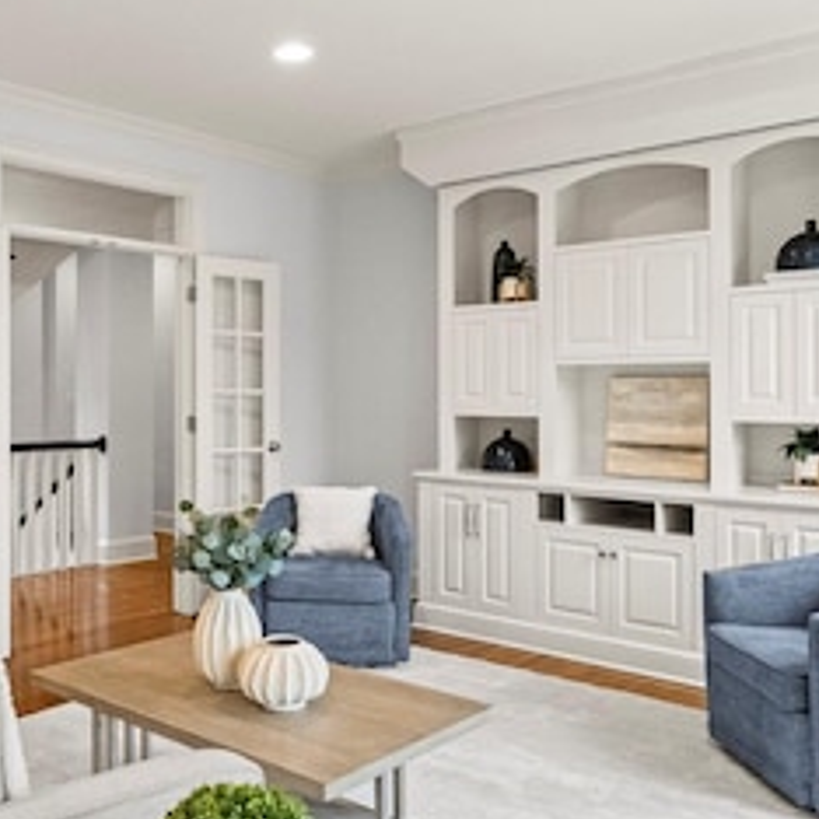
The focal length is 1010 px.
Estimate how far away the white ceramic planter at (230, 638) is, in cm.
294.5
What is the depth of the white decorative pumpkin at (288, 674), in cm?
273.6
